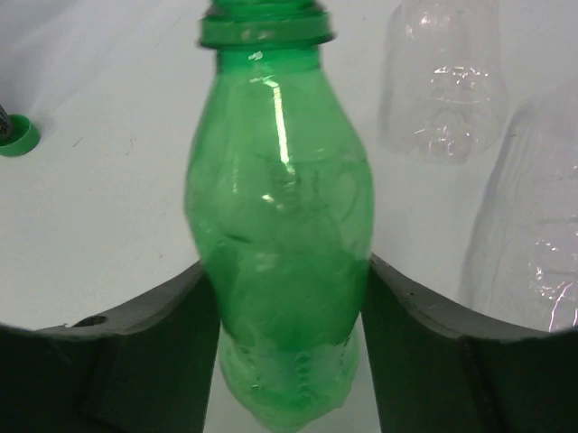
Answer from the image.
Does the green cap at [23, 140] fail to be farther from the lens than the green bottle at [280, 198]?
No.
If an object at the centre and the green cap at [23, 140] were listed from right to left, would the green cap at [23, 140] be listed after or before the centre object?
After.
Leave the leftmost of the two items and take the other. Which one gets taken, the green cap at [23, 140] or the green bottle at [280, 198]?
The green bottle.
